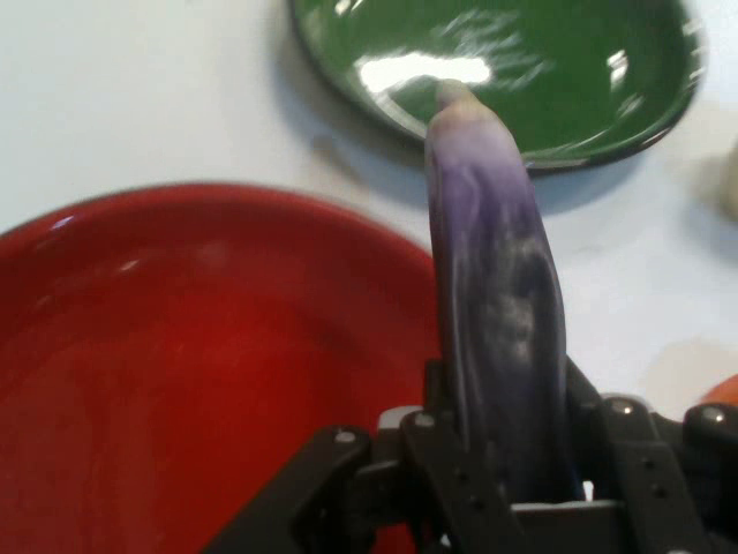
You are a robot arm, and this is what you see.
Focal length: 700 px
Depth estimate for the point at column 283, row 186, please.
32.8cm.

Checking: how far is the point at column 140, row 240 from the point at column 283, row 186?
7.4cm.

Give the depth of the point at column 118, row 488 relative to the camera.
24.6cm.

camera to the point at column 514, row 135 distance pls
36.3cm.

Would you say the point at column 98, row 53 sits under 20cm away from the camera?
No.

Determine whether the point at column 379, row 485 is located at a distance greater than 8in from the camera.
No.

